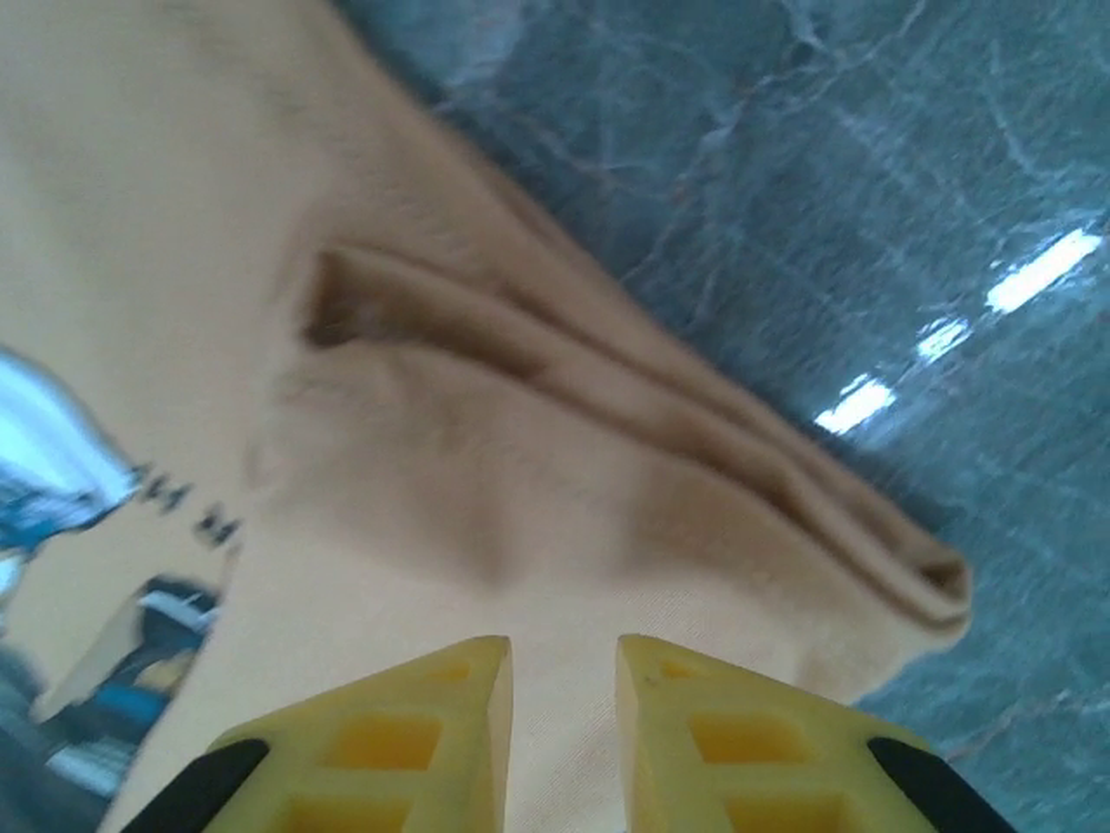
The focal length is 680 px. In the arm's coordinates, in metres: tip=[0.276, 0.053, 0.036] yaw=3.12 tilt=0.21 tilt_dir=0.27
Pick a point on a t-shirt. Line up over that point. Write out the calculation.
T-shirt: pixel (340, 424)
Spot straight below the gripper: (586, 578)
Error right in the image ≈ -0.036 m
Error up in the image ≈ 0.027 m
Image right, in the arm's axes = (cos(yaw), sin(yaw)) = (cos(3.12), sin(3.12)) = (-1.000, 0.022)
Image up, in the arm's axes = (-sin(yaw), cos(yaw)) = (-0.022, -1.000)
Move = error right * image right + error up * image up = -0.036 * (-1.000, 0.022) + 0.027 * (-0.022, -1.000) = (0.035, -0.028) m
Target = tip + move = (0.276, 0.053) + (0.035, -0.028) = (0.311, 0.025) m
Distance to move = sqrt(0.035^2 + (-0.028)^2) = 0.045 m
Lined up before the move (within 0.02 m)? 0.045 >= 0.02, so no
